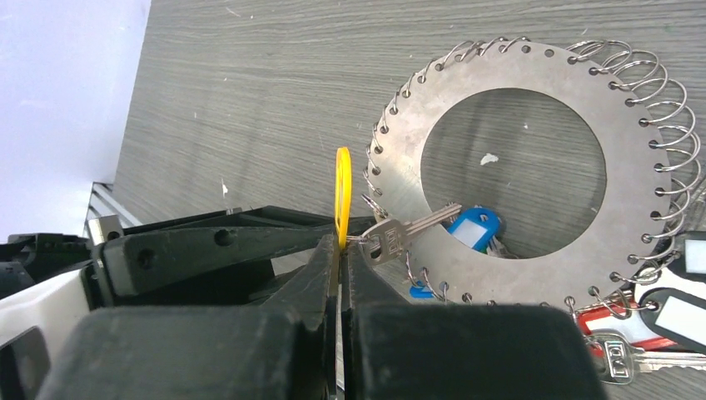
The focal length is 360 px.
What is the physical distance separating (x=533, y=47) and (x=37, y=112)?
70.7cm

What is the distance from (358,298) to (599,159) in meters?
0.166

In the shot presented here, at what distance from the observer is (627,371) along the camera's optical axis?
0.553 ft

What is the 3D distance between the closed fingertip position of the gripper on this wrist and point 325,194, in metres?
0.153

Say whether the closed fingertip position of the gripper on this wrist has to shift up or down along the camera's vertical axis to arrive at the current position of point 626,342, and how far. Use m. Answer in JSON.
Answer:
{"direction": "down", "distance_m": 0.048}

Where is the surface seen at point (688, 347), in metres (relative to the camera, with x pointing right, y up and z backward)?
(0.148, -0.062, -0.155)

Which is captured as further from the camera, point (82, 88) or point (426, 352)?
point (82, 88)

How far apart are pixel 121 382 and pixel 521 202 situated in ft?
0.690

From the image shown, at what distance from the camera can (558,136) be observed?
0.640ft

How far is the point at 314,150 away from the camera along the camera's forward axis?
310mm

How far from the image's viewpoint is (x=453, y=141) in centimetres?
23.3

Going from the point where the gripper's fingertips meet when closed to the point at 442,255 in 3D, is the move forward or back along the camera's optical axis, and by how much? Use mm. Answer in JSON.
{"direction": "forward", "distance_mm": 27}

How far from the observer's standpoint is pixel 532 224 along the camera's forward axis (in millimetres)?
200

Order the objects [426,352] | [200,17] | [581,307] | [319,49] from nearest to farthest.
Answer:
1. [426,352]
2. [581,307]
3. [319,49]
4. [200,17]

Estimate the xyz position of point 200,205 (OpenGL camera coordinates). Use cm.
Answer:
(-17.3, -0.1, -42.0)

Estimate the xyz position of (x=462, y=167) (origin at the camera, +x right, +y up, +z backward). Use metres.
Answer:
(0.072, 0.023, -0.227)

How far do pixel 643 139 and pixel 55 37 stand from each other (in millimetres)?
744

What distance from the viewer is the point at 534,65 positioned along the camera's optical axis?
18.1 centimetres

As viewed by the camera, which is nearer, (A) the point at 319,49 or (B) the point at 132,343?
(B) the point at 132,343

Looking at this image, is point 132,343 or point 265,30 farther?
point 265,30

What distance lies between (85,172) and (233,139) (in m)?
0.436

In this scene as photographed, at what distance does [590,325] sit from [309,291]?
159mm

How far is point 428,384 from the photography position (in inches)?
1.21

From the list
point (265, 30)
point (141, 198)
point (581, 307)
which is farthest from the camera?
point (141, 198)

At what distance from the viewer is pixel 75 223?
65.8 centimetres

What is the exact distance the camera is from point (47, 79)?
0.562 m

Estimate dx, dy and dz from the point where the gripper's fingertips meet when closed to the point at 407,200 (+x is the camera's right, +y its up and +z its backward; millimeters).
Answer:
(33, 20, -33)
